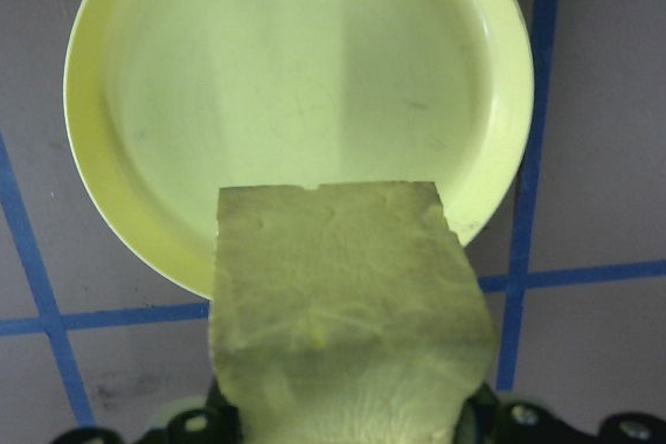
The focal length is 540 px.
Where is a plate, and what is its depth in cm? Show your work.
Location: (275, 34)
Edges: (66, 118), (524, 24)
Apparent size = √((524 − 66)² + (118 − 24)²) = 468 px
True size ≈ 19.7 cm
Depth = focal length × true size ÷ apparent size = 540 × 19.7 ÷ 468 = 22.7 cm
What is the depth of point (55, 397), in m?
0.32
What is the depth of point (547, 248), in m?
0.29
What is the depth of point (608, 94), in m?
0.26
